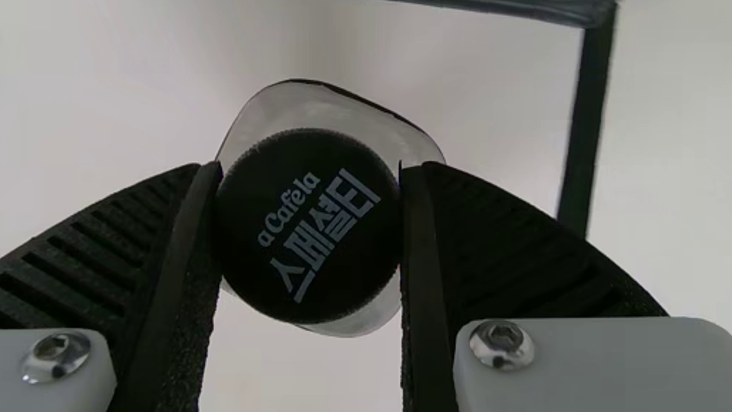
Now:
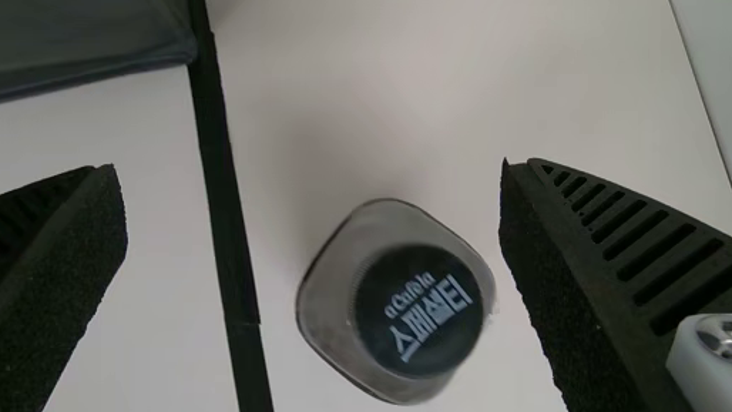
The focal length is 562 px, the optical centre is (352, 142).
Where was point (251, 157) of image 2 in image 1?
[620, 145]
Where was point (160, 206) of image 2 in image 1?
[519, 159]
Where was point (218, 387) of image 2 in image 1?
hidden
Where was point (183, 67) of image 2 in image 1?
[580, 30]
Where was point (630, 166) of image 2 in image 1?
out of view
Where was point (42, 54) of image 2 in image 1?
out of view
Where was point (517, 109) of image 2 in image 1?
out of view
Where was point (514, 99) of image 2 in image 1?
out of view
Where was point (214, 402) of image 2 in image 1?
hidden
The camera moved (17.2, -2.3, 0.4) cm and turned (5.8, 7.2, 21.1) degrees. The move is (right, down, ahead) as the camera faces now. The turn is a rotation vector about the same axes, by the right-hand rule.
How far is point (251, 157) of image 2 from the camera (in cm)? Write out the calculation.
Match in image 1: (620, 145)
Lens distortion: small
Corrected for the turn = (620, 145) rotated by (-5.8, -7.2, -21.1) degrees = (533, 120)
Shift in x = 533 − 251 = 282 px
Pixels from centre = 533 − 352 = 181 px
Depth = (focal length × move right − pixels from centre × move ahead) / shift = (562 × 17.2 − 181 × 0.4) / 282 = (9666.4 − 72.4) / 282 = 9594 / 282 = 34.0 cm
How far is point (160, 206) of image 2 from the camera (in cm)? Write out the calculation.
Match in image 1: (519, 159)
Lens distortion: small
Corrected for the turn = (519, 159) rotated by (-5.8, -7.2, -21.1) degrees = (452, 167)
Shift in x = 452 − 160 = 292 px
Pixels from centre = 452 − 352 = 100 px
Depth = (focal length × move right − pixels from centre × move ahead) / shift = (562 × 17.2 − 100 × 0.4) / 292 = (9666.4 − 40) / 292 = 9626.4 / 292 = 33.0 cm
